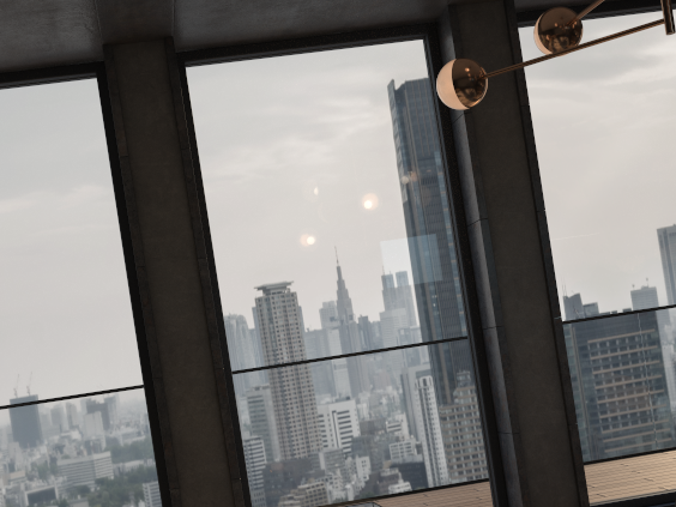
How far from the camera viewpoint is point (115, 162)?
234 inches

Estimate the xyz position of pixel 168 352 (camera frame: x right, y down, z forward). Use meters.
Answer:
(-0.91, 0.53, 5.64)

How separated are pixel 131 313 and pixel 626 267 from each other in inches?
115

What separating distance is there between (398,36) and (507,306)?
5.52 ft

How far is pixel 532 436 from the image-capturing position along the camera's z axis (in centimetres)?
591

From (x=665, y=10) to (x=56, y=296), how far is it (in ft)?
11.7

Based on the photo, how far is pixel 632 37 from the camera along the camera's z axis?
21.6ft

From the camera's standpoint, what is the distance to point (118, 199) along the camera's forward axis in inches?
233

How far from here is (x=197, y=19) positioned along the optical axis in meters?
5.64

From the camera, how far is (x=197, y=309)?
5.69 m

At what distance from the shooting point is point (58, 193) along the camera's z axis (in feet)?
19.4

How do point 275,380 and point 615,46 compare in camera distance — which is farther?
point 615,46

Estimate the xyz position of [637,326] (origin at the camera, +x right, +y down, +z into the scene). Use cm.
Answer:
(177, 44, 638)

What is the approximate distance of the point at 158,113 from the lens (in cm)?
579

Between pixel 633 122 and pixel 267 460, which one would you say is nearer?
pixel 267 460

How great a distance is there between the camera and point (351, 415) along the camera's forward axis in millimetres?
6026

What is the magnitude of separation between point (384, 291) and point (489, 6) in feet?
5.54

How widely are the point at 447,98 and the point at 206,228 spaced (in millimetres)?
2239

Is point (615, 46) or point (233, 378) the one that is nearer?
point (233, 378)

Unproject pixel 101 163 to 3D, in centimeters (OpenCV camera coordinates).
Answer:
(-133, -50, 597)

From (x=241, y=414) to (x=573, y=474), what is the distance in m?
1.90
